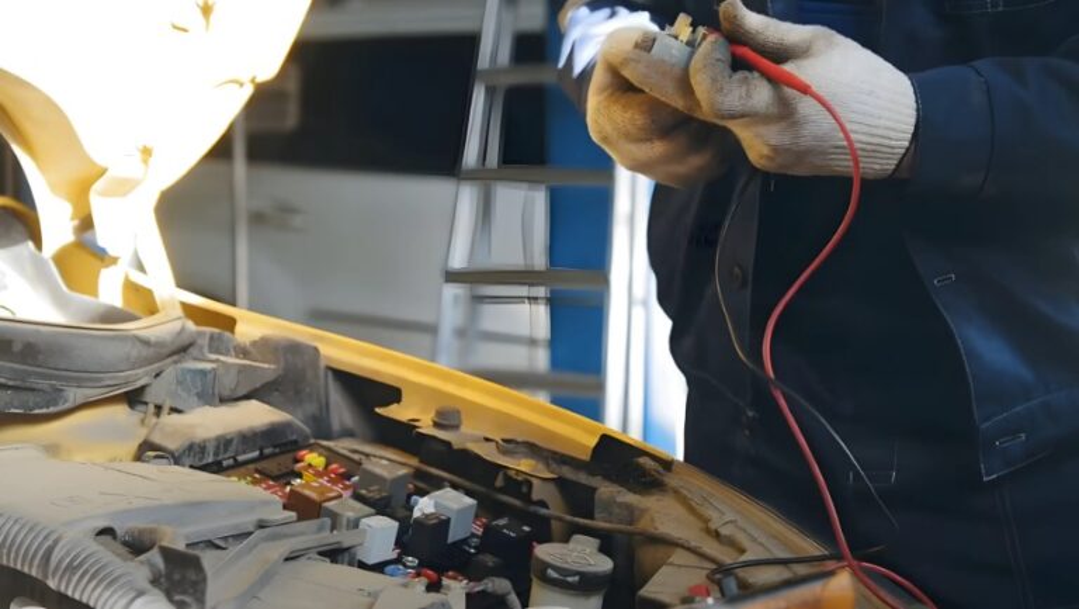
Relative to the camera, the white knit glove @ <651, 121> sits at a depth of 42in.
